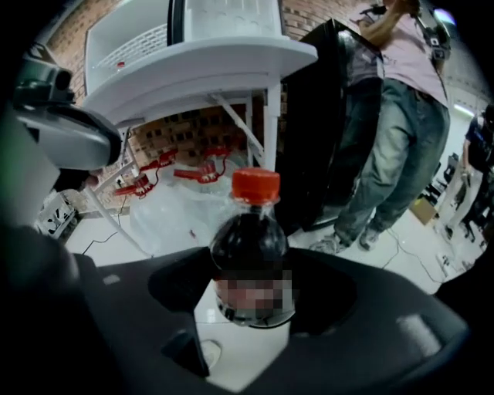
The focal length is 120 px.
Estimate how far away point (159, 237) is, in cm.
34.2
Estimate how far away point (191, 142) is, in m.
0.662
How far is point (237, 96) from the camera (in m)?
0.424
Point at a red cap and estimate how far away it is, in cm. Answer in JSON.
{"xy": [256, 185], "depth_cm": 6.1}
